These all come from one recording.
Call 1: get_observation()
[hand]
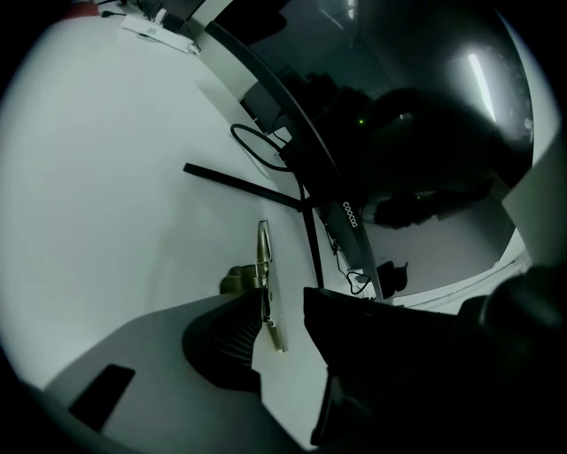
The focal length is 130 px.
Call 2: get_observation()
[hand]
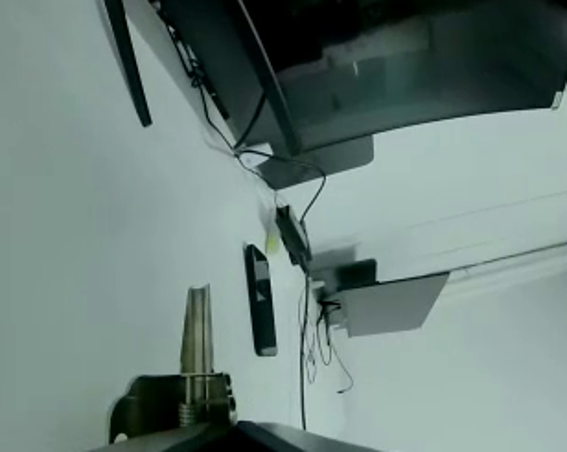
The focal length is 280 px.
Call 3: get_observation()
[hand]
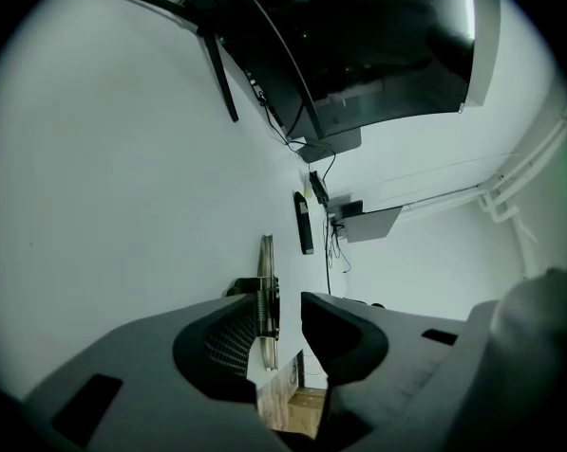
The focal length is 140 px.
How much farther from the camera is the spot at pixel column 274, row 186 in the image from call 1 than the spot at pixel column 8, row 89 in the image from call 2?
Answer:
137 millimetres
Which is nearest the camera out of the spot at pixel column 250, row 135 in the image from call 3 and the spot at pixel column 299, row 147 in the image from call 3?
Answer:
the spot at pixel column 250, row 135 in the image from call 3
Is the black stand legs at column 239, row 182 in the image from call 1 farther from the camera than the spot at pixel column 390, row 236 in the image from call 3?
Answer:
no
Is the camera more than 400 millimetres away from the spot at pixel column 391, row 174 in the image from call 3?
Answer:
yes
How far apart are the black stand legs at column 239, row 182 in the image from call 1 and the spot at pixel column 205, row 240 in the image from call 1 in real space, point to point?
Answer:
82 millimetres
